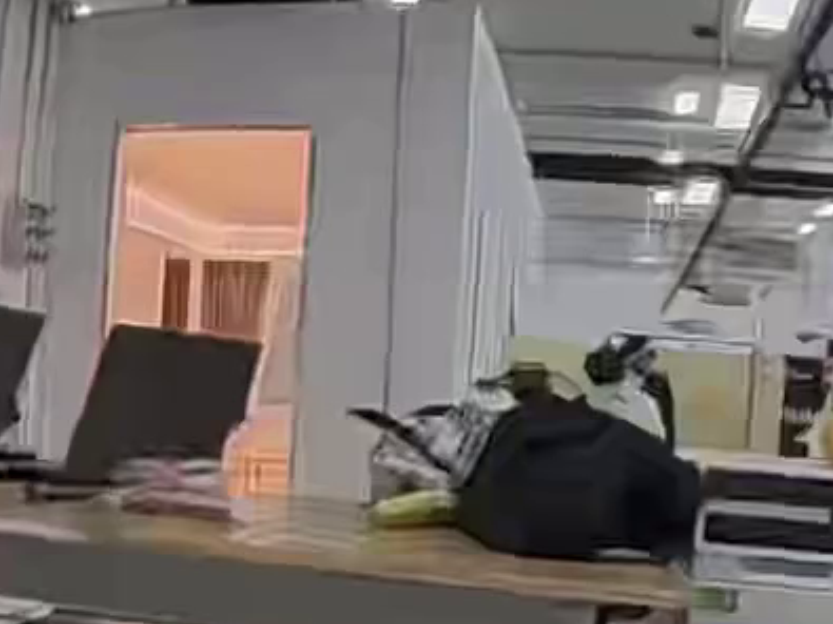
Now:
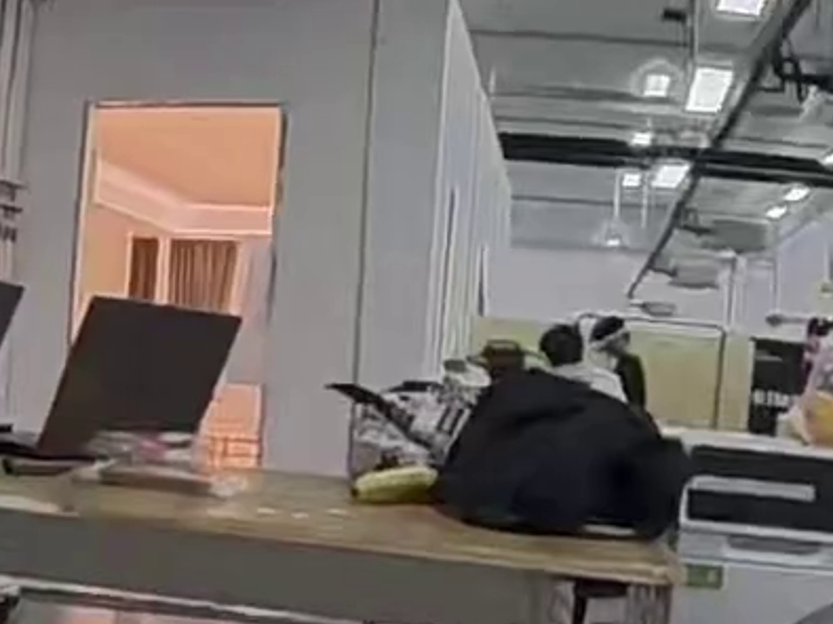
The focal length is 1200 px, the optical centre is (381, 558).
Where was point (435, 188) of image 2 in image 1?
[464, 209]
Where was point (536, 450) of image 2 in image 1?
[553, 475]
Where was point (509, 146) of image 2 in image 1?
[539, 165]
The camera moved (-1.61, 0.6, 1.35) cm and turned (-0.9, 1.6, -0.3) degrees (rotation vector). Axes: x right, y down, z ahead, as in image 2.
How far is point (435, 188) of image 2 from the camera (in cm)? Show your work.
In image 1: (464, 209)
Lens distortion: too large to triangulate
Depth by eye ≈ 612.2 cm
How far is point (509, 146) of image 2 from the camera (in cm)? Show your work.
In image 1: (539, 165)
Lens distortion: too large to triangulate
Depth by eye ≈ 789.4 cm
